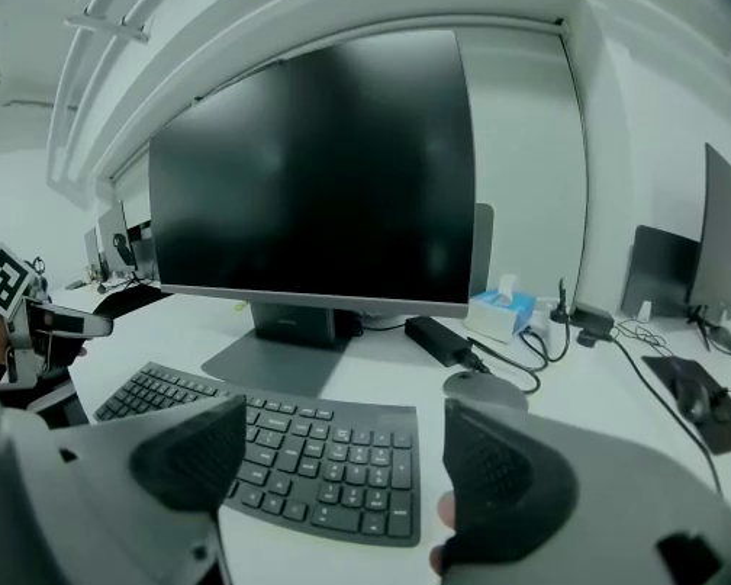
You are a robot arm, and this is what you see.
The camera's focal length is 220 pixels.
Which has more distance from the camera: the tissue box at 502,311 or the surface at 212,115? The tissue box at 502,311
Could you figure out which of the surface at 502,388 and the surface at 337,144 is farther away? The surface at 502,388
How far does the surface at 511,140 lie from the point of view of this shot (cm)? 54.4cm
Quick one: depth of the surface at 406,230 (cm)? 21.7cm
